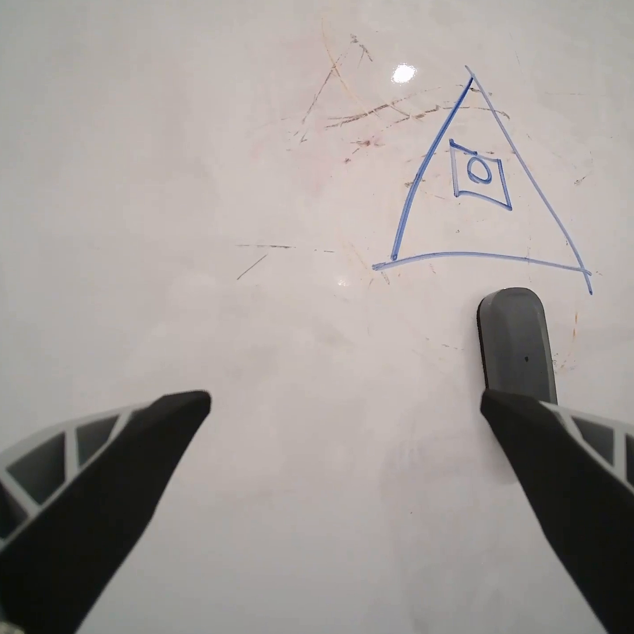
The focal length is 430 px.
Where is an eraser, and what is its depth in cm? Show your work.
Location: (517, 337)
Edge pixels: (480, 352), (549, 343)
Apparent size = √((549 − 480)² + (352 − 343)²) = 70 px
Actual size ≈ 5.8 cm
Distance = focal length × actual size / apparent size = 430 × 5.8 / 70 = 35.6 cm
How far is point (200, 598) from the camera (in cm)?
23.8
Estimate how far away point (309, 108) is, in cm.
33.2
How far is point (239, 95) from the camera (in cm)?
31.3
